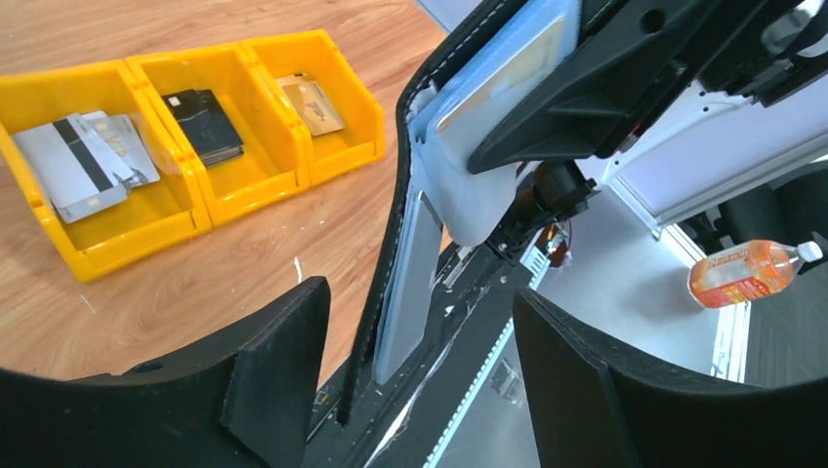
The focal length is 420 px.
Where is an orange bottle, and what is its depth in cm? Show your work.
Position in the image: (751, 270)
Edges: (746, 242), (764, 296)
Size in the image = √((764 - 746)² + (296 - 242)²) = 57 px
Real size ≈ 10.0 cm
Depth = focal length · real size / size in the image = 420 · 10.0 / 57 = 73.7 cm
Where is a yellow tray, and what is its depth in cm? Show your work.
Position in the image: (53, 87)
Edges: (50, 71), (147, 254)
Size in the image = √((147 - 50)² + (254 - 71)²) = 207 px
Real size ≈ 18.2 cm
Depth = focal length · real size / size in the image = 420 · 18.2 / 207 = 36.9 cm
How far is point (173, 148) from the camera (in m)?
0.396
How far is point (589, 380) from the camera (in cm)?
8.1
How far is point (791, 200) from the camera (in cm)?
219.0
